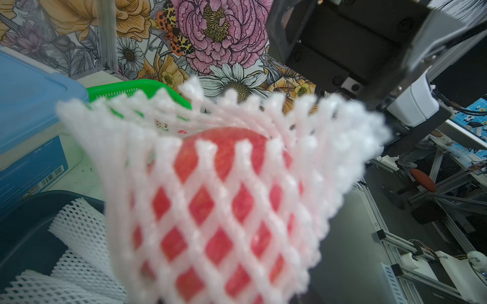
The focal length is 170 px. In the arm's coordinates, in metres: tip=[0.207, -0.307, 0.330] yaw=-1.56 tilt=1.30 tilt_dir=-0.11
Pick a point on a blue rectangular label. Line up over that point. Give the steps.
Blue rectangular label: at (36, 170)
Going straight down, the gripper lands: below the image
Gap right in the image ≈ -0.268 m
Gap up in the image ≈ 0.154 m
Image right, in the arm's axes = (cos(yaw), sin(yaw)) = (cos(-1.56), sin(-1.56)) = (0.011, -1.000)
Image up, in the arm's axes = (-sin(yaw), cos(yaw)) = (1.000, 0.011)
Move = gap right × image right + gap up × image up = -0.268 × (0.011, -1.000) + 0.154 × (1.000, 0.011) = (0.151, 0.270) m
Target = tip + move = (0.207, -0.307) + (0.151, 0.270) = (0.358, -0.037) m
Distance to move = √(0.151² + 0.270²) = 0.309 m
Lined up before moving (within 0.02 m)? 0.309 ≥ 0.02, so no
